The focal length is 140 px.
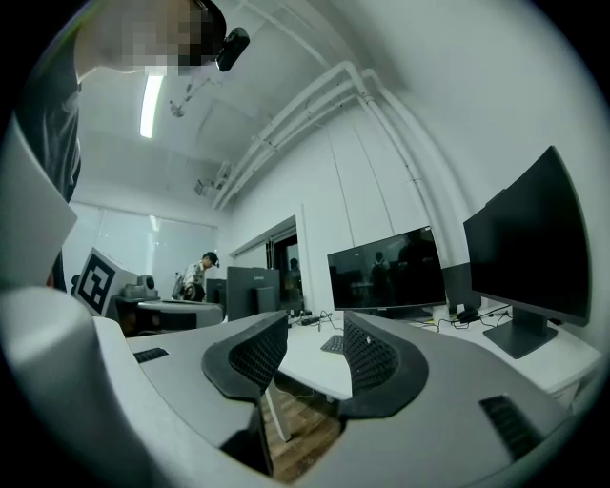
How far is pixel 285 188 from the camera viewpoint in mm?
1776

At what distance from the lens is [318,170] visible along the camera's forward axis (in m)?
1.42

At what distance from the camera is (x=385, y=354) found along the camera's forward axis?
0.06 m

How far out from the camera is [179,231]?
2344mm

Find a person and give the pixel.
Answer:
(202,268)

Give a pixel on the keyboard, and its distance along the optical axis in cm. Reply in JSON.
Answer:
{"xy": [334, 343], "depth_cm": 57.0}

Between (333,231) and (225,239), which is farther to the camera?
(225,239)

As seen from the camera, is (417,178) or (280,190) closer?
(417,178)

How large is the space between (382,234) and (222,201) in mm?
3228

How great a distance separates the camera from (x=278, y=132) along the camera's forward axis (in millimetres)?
1621

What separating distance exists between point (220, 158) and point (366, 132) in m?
2.75

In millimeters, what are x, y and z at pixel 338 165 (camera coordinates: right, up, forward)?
(269, 732, 1250)

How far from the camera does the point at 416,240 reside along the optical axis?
589 mm

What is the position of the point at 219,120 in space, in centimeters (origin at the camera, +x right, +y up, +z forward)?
(-145.7, 197.3, 167.0)

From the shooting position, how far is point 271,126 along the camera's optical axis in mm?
1397

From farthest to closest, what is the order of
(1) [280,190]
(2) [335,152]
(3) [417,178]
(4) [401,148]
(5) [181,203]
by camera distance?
(5) [181,203] → (1) [280,190] → (2) [335,152] → (4) [401,148] → (3) [417,178]

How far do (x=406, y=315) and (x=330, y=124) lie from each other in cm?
193.8

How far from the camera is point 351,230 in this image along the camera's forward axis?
110.2 cm

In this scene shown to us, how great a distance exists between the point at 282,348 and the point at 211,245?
3.42 m
